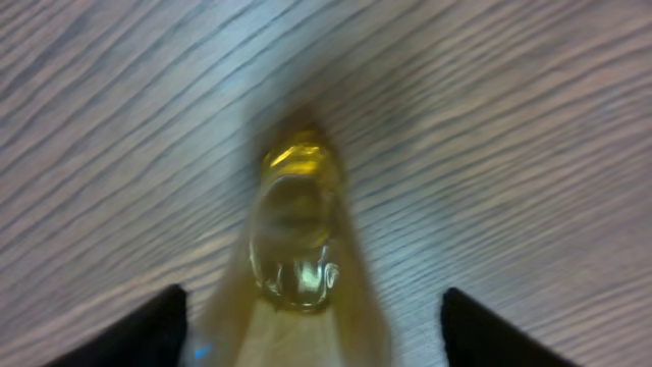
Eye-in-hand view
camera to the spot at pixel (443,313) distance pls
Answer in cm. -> 9.5 cm
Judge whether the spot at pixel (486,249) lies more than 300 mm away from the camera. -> no
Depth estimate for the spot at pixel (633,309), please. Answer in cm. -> 21.7 cm
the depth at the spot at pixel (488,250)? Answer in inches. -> 7.8 in
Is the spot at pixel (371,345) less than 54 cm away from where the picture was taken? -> yes
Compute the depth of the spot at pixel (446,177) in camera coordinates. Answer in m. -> 0.181 m
